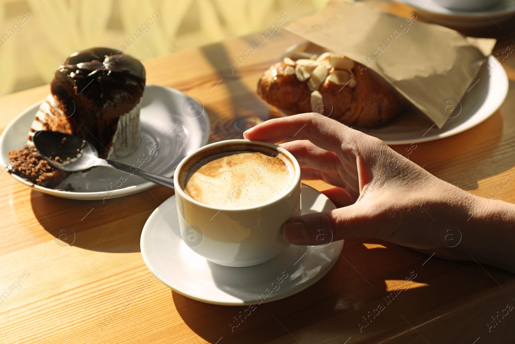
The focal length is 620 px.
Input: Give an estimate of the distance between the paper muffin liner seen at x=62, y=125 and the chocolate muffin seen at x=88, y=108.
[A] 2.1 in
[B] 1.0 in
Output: B
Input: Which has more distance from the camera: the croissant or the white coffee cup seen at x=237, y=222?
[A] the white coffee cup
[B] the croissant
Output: B
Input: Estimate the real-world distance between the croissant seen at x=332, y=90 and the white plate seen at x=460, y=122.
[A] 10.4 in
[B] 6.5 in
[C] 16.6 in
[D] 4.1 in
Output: D
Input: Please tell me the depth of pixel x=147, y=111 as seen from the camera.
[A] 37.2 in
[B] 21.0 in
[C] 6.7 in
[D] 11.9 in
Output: B
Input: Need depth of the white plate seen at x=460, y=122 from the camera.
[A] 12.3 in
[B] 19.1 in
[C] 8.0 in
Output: B
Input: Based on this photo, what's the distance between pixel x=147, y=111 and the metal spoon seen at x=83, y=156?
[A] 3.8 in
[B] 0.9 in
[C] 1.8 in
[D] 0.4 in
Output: A
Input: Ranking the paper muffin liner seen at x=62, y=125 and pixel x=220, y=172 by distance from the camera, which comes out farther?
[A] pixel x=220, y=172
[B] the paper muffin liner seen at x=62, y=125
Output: B
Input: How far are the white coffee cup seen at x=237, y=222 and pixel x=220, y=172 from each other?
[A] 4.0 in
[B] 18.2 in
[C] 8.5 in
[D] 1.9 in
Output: D
